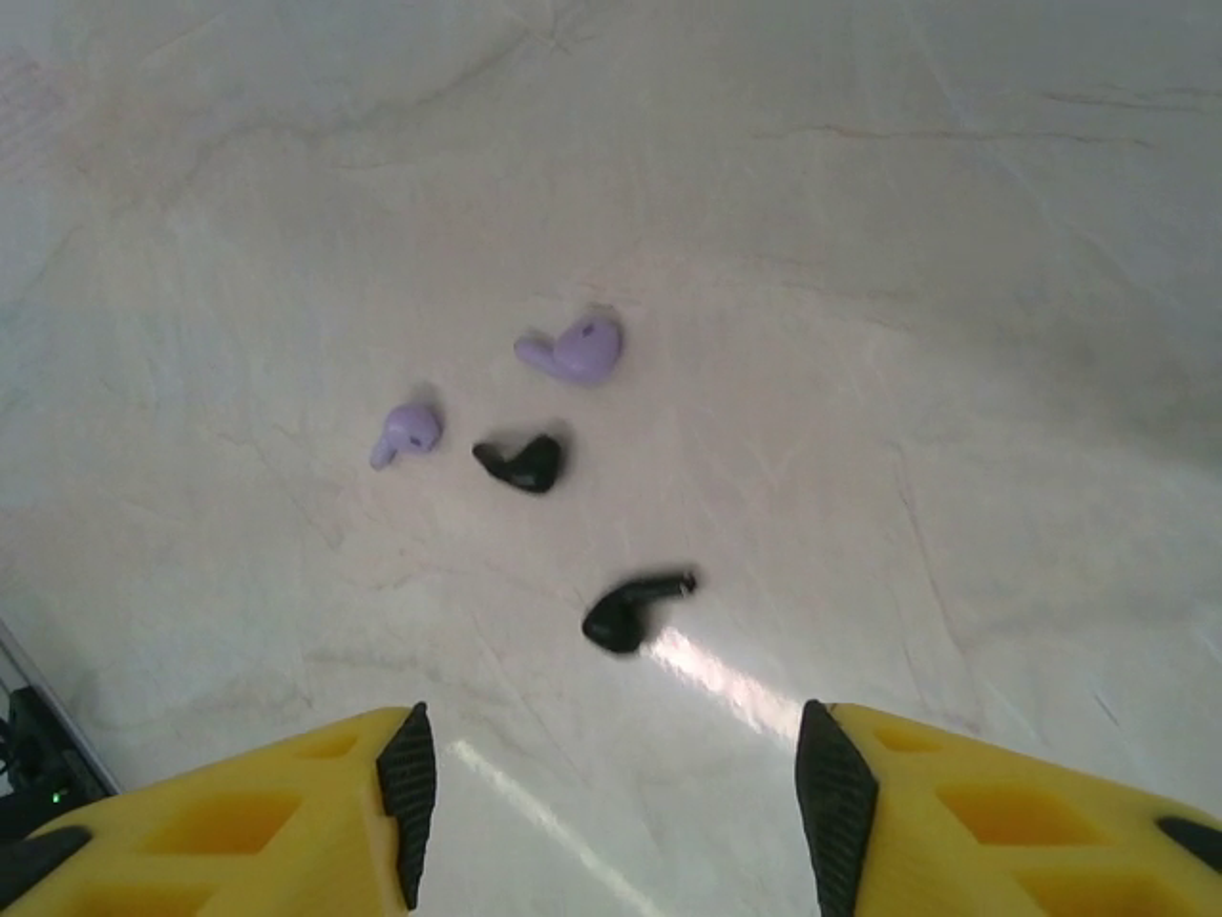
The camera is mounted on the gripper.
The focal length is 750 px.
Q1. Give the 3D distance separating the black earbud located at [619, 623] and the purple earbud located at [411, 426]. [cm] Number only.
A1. 8.9

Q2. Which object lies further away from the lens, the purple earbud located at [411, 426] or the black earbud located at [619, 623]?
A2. purple earbud

